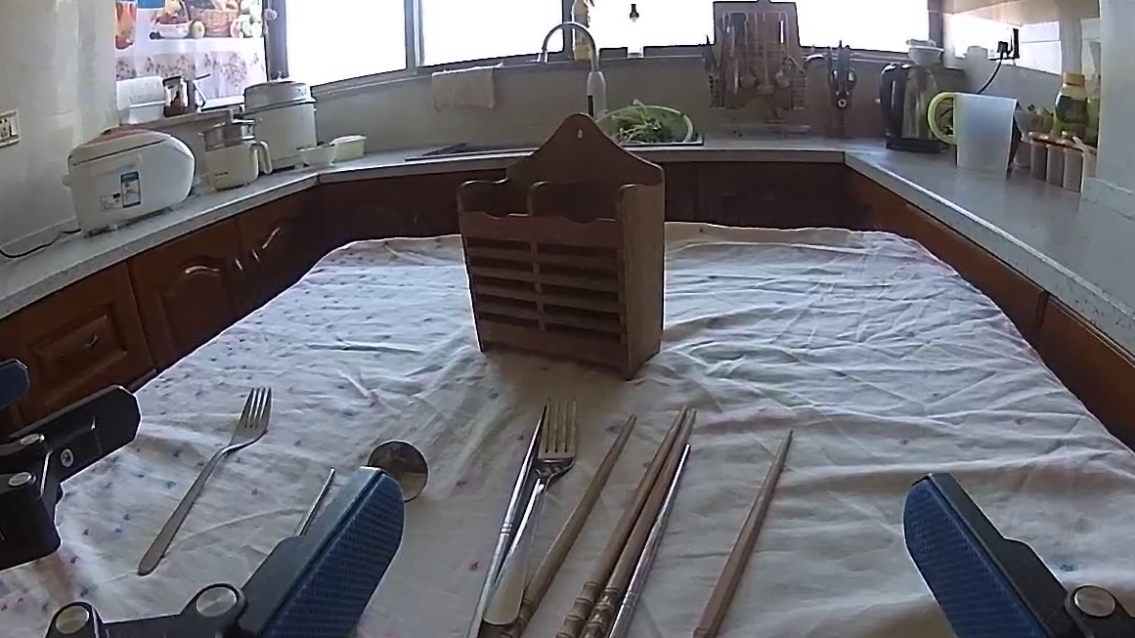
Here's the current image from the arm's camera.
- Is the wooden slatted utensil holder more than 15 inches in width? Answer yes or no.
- No.
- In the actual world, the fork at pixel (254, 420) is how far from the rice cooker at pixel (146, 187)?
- 45.7 inches.
